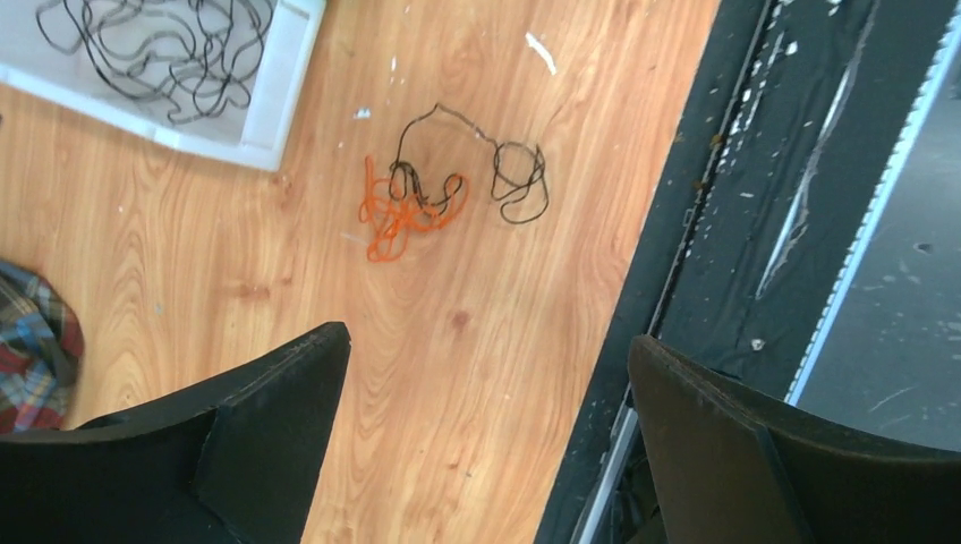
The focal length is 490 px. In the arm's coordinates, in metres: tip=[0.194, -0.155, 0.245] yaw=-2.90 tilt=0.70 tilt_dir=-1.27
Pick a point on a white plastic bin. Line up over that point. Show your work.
White plastic bin: pixel (181, 68)
Spot straight below the gripper: (506, 248)
Offset right in the picture ≈ -0.235 m
Offset up in the picture ≈ 0.128 m
Picture right, in the arm's axes = (cos(yaw), sin(yaw)) = (cos(-2.90), sin(-2.90)) = (-0.971, -0.239)
Picture up, in the arm's axes = (-sin(yaw), cos(yaw)) = (0.239, -0.971)
Move = offset right × picture right + offset up × picture up = -0.235 × (-0.971, -0.239) + 0.128 × (0.239, -0.971) = (0.259, -0.068) m
New position = tip + move = (0.194, -0.155) + (0.259, -0.068) = (0.453, -0.223) m
Distance to move = √(0.259² + (-0.068)²) = 0.268 m
Lined up before moving (within 0.02 m)? 0.268 ≥ 0.02, so no
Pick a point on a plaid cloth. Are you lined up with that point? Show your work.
Plaid cloth: pixel (41, 339)
Spot straight below the gripper: (506, 248)
Offset right in the picture ≈ -0.367 m
Offset up in the picture ≈ -0.076 m
Picture right, in the arm's axes = (cos(yaw), sin(yaw)) = (cos(-2.90), sin(-2.90)) = (-0.971, -0.239)
Picture up, in the arm's axes = (-sin(yaw), cos(yaw)) = (0.239, -0.971)
Move = offset right × picture right + offset up × picture up = -0.367 × (-0.971, -0.239) + (-0.076) × (0.239, -0.971) = (0.338, 0.162) m
New position = tip + move = (0.194, -0.155) + (0.338, 0.162) = (0.532, 0.007) m
Distance to move = √(0.338² + 0.162²) = 0.375 m
Lined up (within 0.02 m)? 0.375 ≥ 0.02, so no
